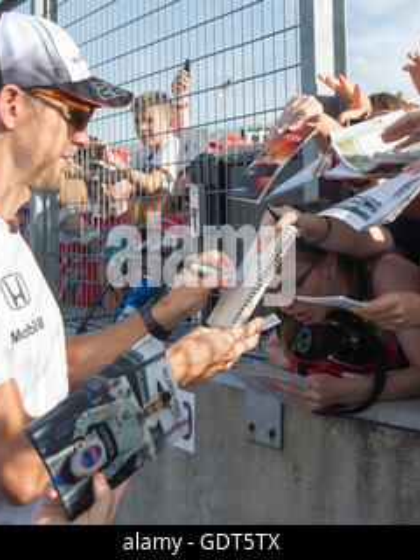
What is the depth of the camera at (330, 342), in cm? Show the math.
Edges: (295, 331), (379, 342)
Real size ≈ 29.1 cm
Apparent size = √((379 − 295)² + (342 − 331)²) = 85 px
Focal length ≈ 700 px
Distance from the camera = focal length × real size ÷ apparent size = 700 × 29.1 ÷ 85 = 239.6 cm
